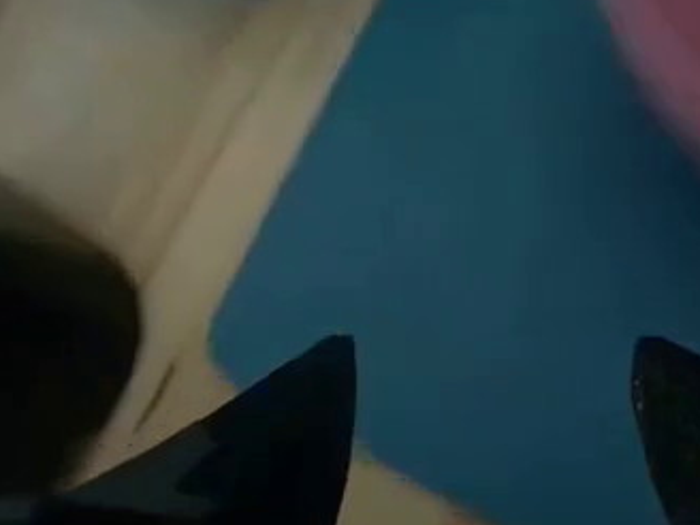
The spot at pixel <517, 60> — depth? Use centimeters. Write numbers in words.

Twenty centimetres.

What depth would a depth sensor at the camera report for the spot at pixel <543, 291>? Use centimeters. Write numbers in words.

Eighteen centimetres.

What's the camera depth reading for the spot at pixel <485, 237>? Use centimeters. Write numbers in words.

Nineteen centimetres.

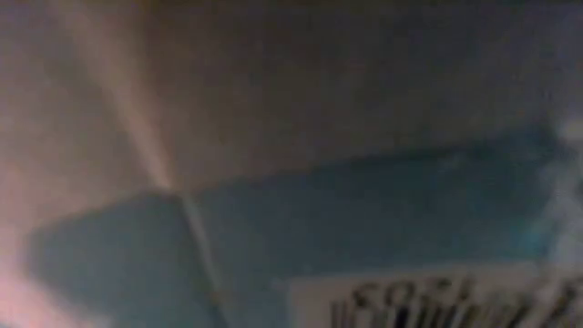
The spot at pixel <331, 97> — depth? Use centimeters. Write numbers in words.

Five centimetres.

What depth would a depth sensor at the camera report for the spot at pixel <441, 105>? Use centimeters. Write numbers in words.

Four centimetres.

What's the camera depth reading for the spot at pixel <182, 135>? Use centimeters. Write numbers in words.

Five centimetres.

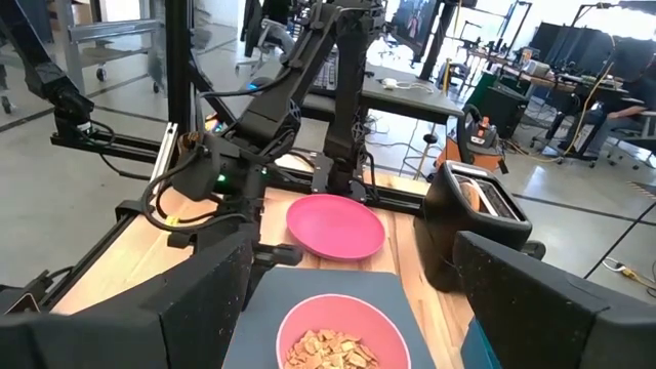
The spot at pixel <624, 312> — depth? Use centimeters. Write numbers in words.

Six centimetres.

What depth would a depth sensor at the camera report for the spot at pixel <120, 24>? Use centimeters. Write numbers in words.

Two hundred thirty-four centimetres.

What's the camera depth reading for the spot at pixel <578, 155>? Use centimeters. Write numbers in words.

Three hundred ninety-two centimetres.

